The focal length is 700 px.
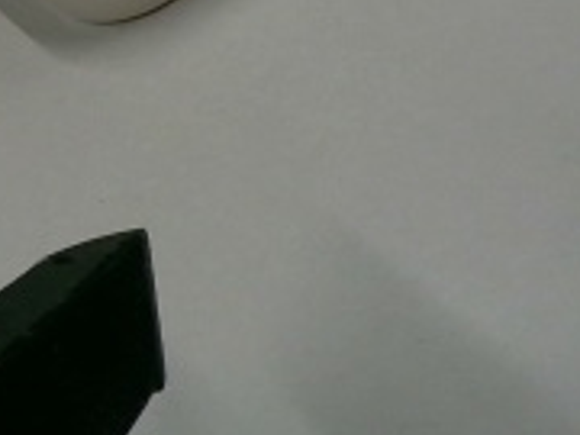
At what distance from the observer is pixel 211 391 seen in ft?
0.411

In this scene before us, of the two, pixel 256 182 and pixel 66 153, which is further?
pixel 66 153

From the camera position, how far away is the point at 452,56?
0.490 feet

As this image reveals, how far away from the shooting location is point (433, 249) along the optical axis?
12.5cm

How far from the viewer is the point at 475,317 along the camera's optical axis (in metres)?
0.115

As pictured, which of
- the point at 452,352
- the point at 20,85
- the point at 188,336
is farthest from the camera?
the point at 20,85

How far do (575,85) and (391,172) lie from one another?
41mm

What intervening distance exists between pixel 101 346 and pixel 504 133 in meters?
0.086

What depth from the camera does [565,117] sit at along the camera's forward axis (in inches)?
5.12

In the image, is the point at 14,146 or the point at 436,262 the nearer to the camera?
the point at 436,262

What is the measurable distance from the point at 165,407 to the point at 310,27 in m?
0.093

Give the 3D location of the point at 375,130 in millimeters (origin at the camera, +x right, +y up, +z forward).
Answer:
(18, 18, 145)

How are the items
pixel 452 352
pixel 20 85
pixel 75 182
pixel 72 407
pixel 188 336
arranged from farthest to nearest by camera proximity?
pixel 20 85, pixel 75 182, pixel 188 336, pixel 452 352, pixel 72 407

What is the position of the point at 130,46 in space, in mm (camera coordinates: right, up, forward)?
(-39, 44, 189)

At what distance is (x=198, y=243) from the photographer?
0.145 metres

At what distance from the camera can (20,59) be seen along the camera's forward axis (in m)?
0.201

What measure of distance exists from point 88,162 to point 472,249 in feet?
0.301

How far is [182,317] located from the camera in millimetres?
136

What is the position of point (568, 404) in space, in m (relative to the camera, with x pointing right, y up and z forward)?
(0.042, -0.029, 0.101)

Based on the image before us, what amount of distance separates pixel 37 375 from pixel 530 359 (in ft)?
0.233

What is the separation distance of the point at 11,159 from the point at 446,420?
12.2 cm

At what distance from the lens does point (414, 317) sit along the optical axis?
0.390ft

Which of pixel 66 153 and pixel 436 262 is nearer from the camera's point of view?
pixel 436 262
